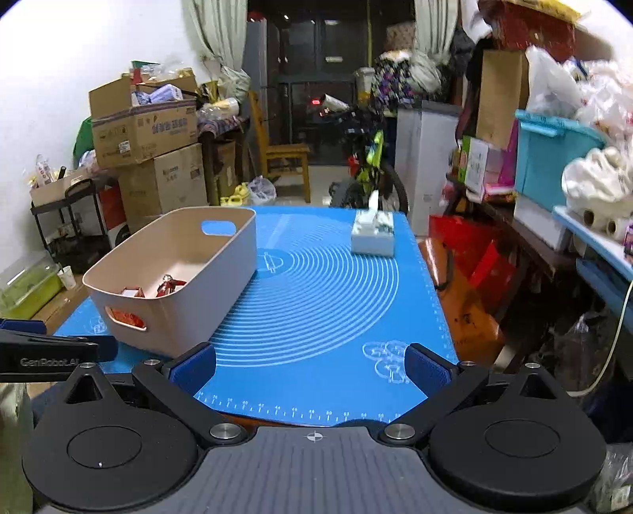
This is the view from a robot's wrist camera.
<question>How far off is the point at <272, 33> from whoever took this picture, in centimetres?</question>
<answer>approximately 209.2 centimetres</answer>
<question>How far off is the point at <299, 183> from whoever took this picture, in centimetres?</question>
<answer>approximately 264.4 centimetres</answer>
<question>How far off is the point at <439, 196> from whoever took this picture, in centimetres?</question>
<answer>approximately 153.4 centimetres</answer>
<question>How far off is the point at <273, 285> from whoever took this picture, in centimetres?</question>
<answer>approximately 52.1 centimetres</answer>
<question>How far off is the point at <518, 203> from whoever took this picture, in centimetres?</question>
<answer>approximately 77.6 centimetres</answer>
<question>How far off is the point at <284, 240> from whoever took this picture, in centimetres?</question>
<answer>approximately 67.5 centimetres</answer>
